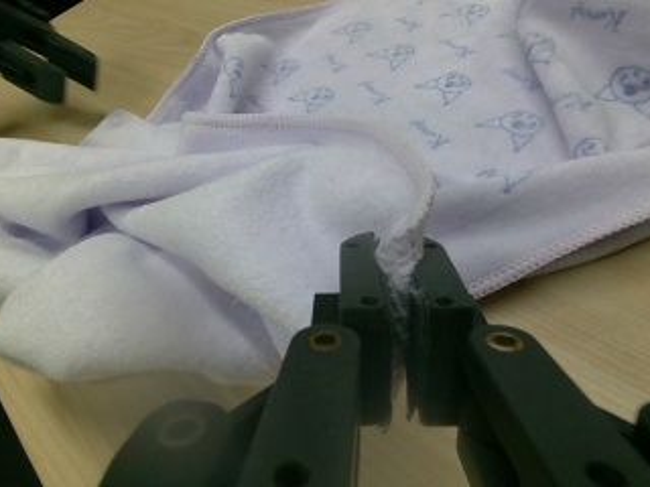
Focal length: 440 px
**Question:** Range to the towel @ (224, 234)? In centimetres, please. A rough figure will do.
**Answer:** Approx. 16cm.

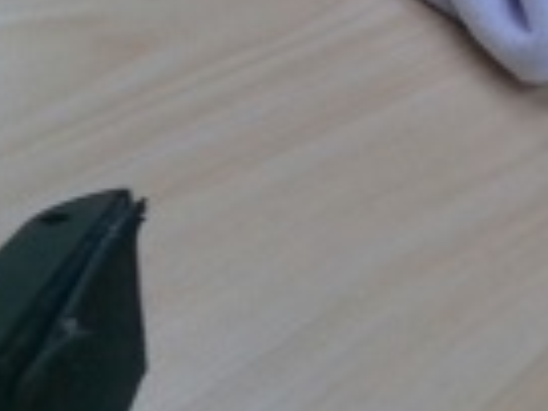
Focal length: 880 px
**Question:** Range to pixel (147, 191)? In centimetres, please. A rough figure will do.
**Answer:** Approx. 23cm.

